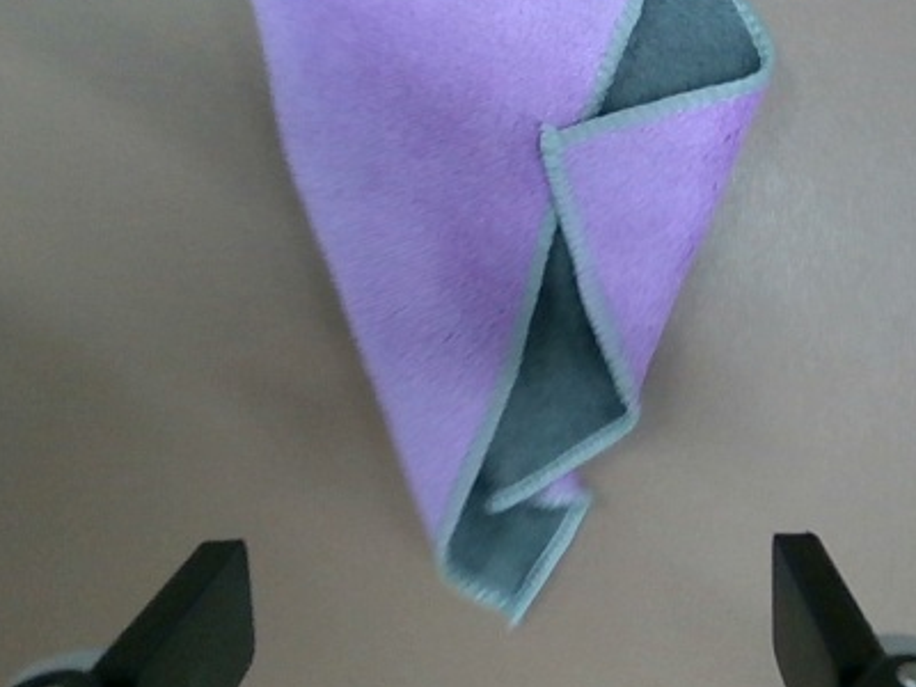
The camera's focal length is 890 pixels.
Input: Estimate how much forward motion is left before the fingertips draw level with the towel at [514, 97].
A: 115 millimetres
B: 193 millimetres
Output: A
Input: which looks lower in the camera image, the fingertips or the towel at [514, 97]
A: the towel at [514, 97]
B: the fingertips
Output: B
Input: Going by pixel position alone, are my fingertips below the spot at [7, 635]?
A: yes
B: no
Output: B
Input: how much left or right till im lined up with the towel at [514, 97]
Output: Left 6 millimetres.
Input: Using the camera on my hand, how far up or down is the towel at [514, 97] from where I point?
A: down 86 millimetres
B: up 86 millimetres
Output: B
